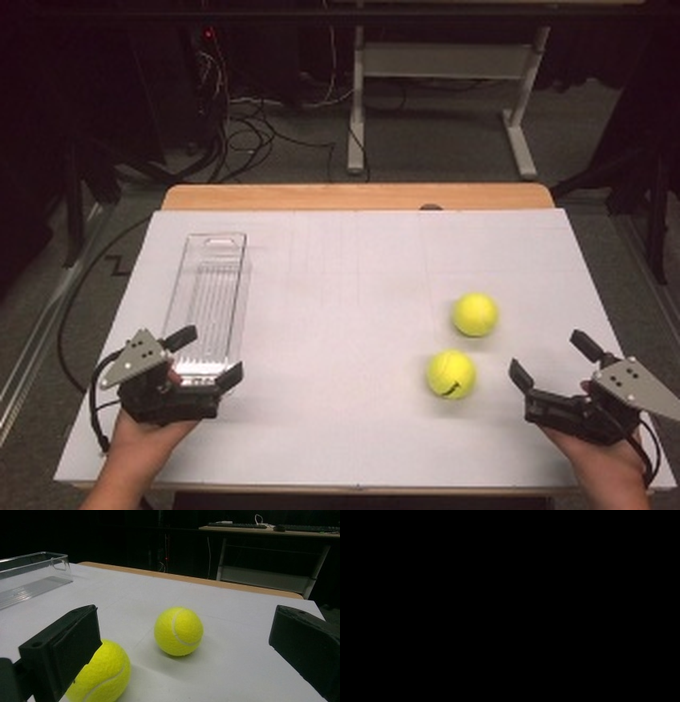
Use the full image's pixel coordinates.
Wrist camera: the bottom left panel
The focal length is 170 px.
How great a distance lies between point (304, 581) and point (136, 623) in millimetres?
1575

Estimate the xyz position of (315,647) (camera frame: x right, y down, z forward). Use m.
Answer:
(0.055, 0.016, 0.065)

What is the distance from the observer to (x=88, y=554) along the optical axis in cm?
121.4

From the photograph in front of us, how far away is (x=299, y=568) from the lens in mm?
1363

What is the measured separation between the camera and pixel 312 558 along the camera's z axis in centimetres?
130.7

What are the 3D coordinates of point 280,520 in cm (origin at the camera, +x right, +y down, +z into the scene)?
(94.0, -72.5, 146.9)

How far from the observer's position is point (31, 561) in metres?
0.453

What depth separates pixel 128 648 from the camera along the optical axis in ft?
0.835

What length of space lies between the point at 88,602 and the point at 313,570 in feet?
5.304

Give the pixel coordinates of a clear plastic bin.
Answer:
[32,570]

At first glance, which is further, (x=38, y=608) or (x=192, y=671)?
(x=38, y=608)

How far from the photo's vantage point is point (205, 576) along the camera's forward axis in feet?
5.586

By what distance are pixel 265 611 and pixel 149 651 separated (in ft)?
0.806

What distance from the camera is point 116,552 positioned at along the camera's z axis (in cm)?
140.7

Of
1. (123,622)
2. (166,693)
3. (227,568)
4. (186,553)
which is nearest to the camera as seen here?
(166,693)

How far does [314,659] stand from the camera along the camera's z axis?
66mm

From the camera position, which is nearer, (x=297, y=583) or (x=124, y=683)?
(x=124, y=683)

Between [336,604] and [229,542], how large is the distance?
98.3 cm
